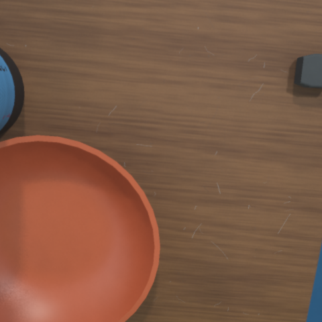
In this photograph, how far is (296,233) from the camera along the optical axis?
0.22m

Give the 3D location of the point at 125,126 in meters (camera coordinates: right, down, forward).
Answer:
(-0.021, -0.020, 0.207)

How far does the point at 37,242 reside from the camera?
216 mm

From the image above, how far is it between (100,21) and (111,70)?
0.03m

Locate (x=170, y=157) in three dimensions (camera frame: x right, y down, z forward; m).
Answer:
(0.006, -0.002, 0.212)

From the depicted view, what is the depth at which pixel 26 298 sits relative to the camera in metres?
0.22

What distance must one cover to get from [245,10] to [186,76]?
0.05m

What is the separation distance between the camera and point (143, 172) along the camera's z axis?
21.3cm

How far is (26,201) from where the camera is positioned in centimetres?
21.0

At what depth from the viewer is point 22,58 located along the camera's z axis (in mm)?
198

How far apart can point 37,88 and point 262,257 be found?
17.1 cm

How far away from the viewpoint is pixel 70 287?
0.22 m

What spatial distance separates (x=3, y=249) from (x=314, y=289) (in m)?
0.95

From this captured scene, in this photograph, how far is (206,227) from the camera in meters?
0.22

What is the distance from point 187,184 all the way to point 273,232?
0.205 ft

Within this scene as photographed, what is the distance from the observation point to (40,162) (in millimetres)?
199

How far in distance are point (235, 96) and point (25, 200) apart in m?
0.14

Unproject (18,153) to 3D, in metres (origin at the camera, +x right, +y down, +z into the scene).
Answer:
(-0.077, -0.004, 0.190)
